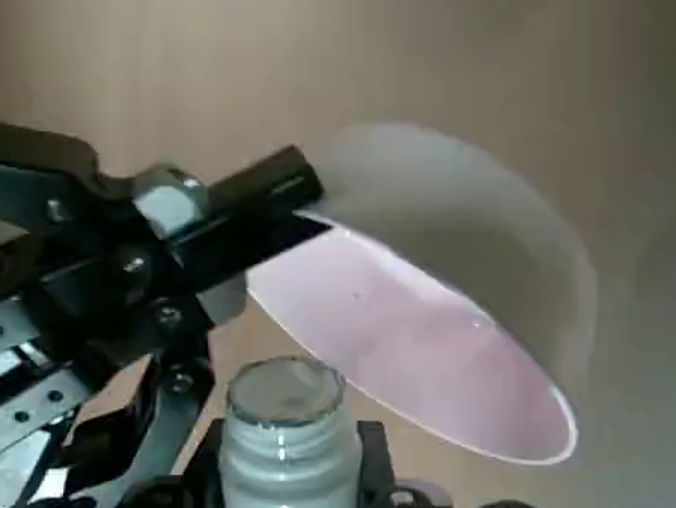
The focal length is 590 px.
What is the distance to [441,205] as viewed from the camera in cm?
13.9

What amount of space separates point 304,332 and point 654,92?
189mm

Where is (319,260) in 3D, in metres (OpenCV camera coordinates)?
(-0.007, 0.002, 0.223)

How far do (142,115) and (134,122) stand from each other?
1.1 cm

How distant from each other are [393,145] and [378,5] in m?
0.189

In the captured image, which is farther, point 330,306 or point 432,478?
point 432,478

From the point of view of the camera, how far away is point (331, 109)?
343 millimetres

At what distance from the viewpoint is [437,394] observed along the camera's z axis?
223 millimetres

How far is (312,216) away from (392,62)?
0.208 m

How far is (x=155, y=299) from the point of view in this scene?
0.131 metres

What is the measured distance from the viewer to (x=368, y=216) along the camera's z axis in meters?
0.134

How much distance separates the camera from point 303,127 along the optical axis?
0.357 metres

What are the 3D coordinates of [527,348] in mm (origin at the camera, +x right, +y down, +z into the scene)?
(44, 22, 137)

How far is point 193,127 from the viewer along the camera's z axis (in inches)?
15.72

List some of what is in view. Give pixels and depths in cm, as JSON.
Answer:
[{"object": "small bottle", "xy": [289, 499], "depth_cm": 11.6}, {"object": "bowl", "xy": [426, 359], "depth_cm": 22.7}]

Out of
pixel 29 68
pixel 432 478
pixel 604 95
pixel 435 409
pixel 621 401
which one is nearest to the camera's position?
pixel 435 409

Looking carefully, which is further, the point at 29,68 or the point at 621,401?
the point at 29,68

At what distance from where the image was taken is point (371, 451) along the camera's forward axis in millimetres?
129
